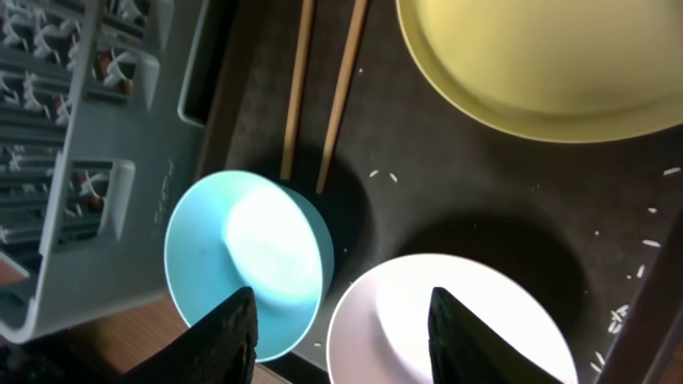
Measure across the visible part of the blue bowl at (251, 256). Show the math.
True span ≈ 11.3 cm
Edges: (170, 221), (320, 300)
Span in pixels = sqrt((320 - 170)^2 + (300 - 221)^2) = 170 px
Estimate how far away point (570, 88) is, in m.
0.183
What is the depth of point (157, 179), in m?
0.251
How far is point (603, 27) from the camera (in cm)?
17.7
